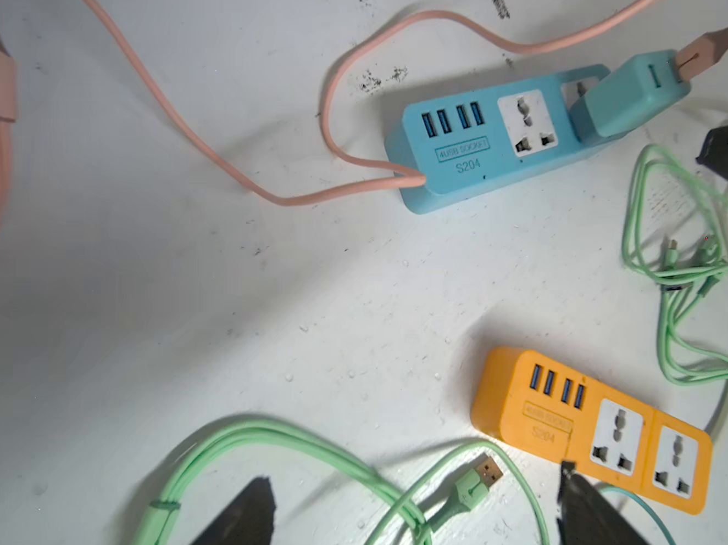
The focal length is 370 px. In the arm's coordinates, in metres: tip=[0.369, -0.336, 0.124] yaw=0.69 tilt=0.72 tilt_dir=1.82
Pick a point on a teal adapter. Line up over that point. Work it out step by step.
Teal adapter: at (481, 140)
Where the gripper would land: (343, 420)
Offset right in the image ≈ 0.066 m
Offset up in the image ≈ 0.141 m
Image right, in the arm's axes = (cos(yaw), sin(yaw)) = (cos(0.69), sin(0.69)) = (0.771, 0.637)
Image up, in the arm's axes = (-sin(yaw), cos(yaw)) = (-0.637, 0.771)
Move = offset right · image right + offset up · image up = 0.066 · (0.771, 0.637) + 0.141 · (-0.637, 0.771) = (-0.039, 0.151) m
New position = tip + move = (0.369, -0.336) + (-0.039, 0.151) = (0.330, -0.185) m
Length of the move = √((-0.039)² + 0.151²) = 0.156 m
Lined up to begin with (within 0.02 m)? 0.156 ≥ 0.02, so no
